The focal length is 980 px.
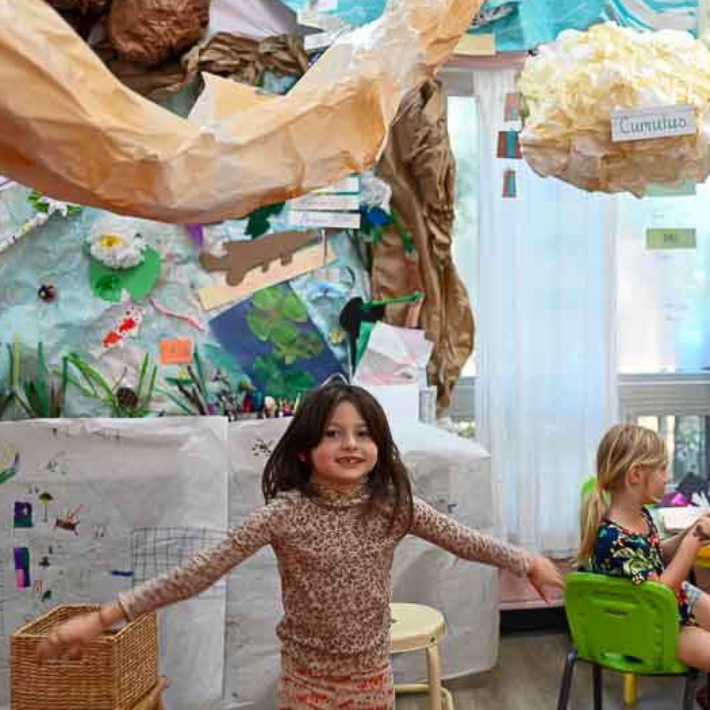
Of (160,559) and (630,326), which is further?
(630,326)

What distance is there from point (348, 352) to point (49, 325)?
0.91m

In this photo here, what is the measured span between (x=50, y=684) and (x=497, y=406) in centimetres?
166

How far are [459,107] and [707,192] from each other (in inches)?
36.6

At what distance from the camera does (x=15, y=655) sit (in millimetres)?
2232

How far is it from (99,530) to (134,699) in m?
0.63

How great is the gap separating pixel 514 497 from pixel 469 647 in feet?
1.80

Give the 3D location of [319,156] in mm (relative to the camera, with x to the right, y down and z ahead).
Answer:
(-22, -124, 611)

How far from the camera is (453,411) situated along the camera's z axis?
11.3 feet

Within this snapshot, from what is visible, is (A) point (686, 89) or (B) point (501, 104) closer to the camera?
(A) point (686, 89)

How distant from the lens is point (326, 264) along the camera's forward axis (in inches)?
122

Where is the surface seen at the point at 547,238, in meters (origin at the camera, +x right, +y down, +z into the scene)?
(0.63, -0.38, 3.25)

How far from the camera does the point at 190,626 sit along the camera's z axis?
9.12 feet

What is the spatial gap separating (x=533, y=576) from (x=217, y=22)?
2014 mm

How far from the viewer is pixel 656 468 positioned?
90.7 inches

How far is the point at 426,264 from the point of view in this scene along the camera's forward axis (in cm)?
310

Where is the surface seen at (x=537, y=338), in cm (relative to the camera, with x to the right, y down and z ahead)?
(60, -5, 327)

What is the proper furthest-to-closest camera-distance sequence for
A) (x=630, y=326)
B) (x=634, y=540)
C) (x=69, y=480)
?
1. (x=630, y=326)
2. (x=69, y=480)
3. (x=634, y=540)

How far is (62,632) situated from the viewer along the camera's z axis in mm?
1537

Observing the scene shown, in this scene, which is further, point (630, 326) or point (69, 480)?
point (630, 326)

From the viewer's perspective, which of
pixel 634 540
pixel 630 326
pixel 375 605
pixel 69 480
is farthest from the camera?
pixel 630 326

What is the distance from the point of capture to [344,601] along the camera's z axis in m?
1.71

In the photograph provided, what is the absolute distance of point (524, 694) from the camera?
297cm
